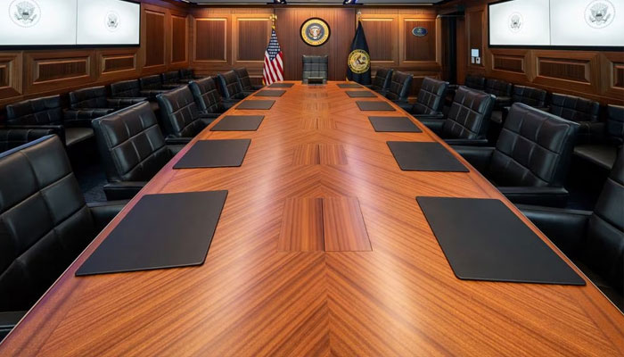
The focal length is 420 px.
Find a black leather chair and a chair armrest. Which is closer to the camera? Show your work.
Black leather chair: pixel (528, 156), depth ≈ 228.7 cm
Chair armrest: pixel (536, 195), depth ≈ 207.1 cm
Compare the depths: 207.1 < 228.7
Closer: chair armrest
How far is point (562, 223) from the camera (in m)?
1.791
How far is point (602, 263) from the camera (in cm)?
167.9
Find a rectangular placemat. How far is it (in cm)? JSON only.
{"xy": [493, 242], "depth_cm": 138.6}
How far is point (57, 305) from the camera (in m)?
1.137
